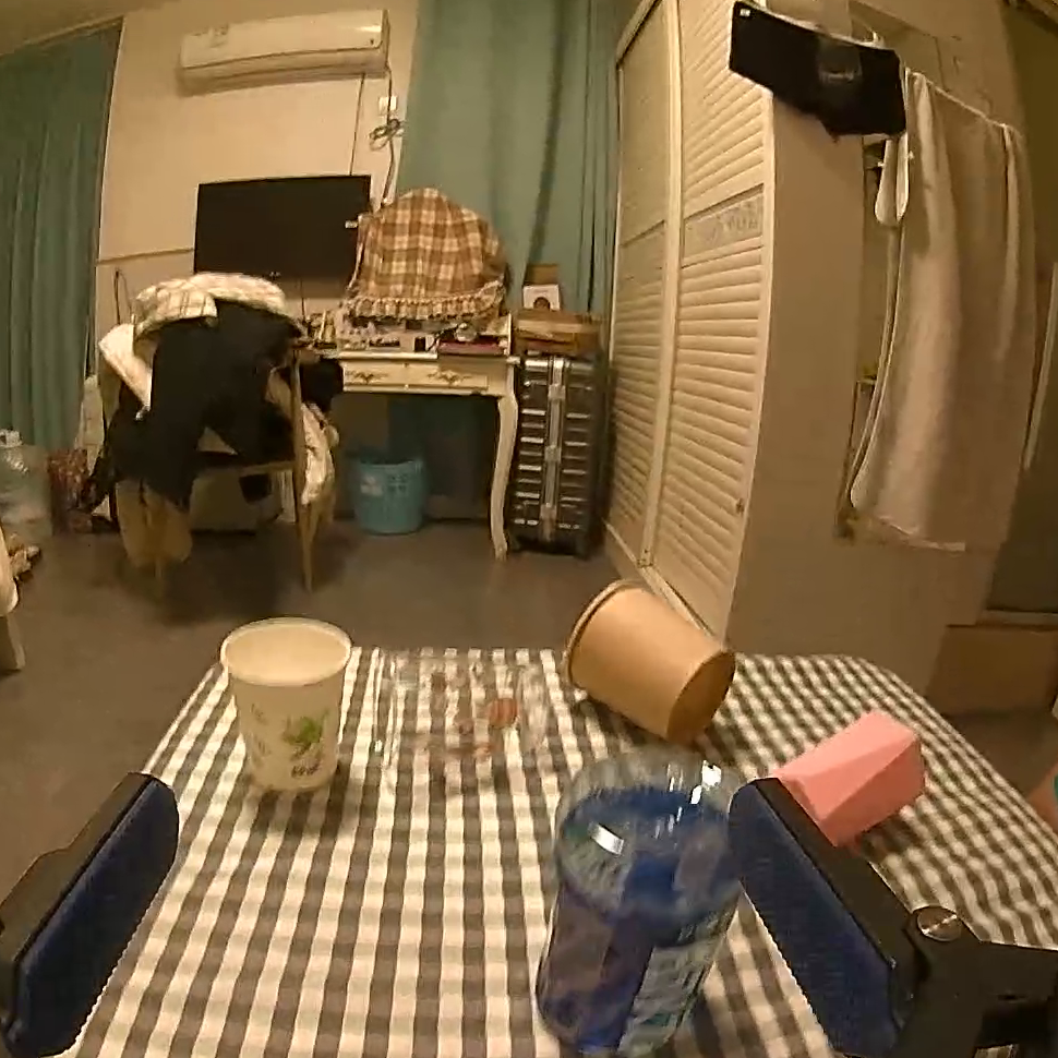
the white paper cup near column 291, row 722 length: 100 mm
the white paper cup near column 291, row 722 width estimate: 58 mm
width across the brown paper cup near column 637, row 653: 74 mm
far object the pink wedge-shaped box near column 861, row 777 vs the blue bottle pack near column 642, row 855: the pink wedge-shaped box
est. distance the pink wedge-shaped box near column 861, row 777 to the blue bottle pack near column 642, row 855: 191 mm
